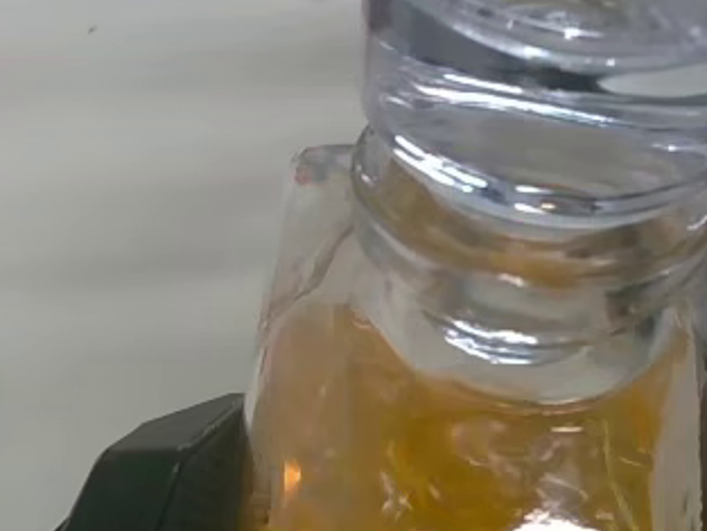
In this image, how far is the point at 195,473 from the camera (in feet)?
0.242

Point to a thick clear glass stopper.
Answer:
(572,25)

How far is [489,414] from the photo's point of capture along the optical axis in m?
0.082

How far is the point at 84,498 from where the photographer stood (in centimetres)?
7.1

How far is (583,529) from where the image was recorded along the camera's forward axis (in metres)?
0.078

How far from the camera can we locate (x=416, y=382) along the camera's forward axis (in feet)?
0.276
